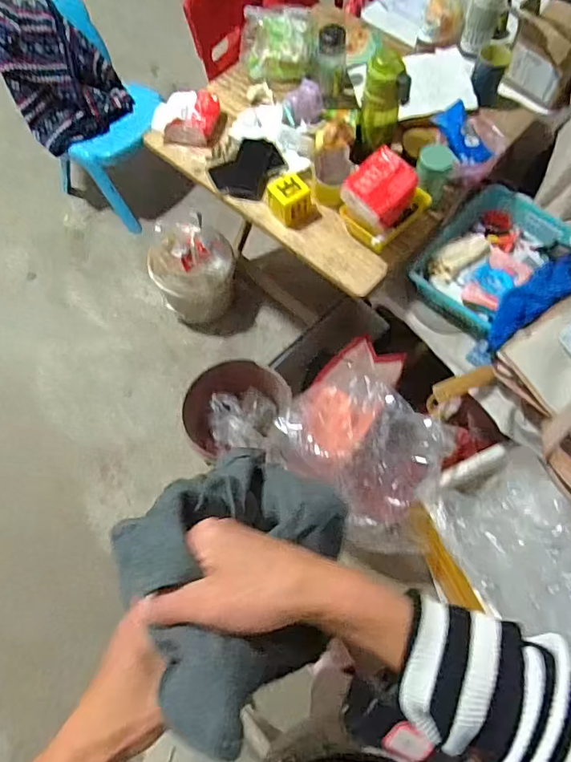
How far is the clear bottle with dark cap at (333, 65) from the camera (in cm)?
109.1
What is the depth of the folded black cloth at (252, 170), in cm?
107.6
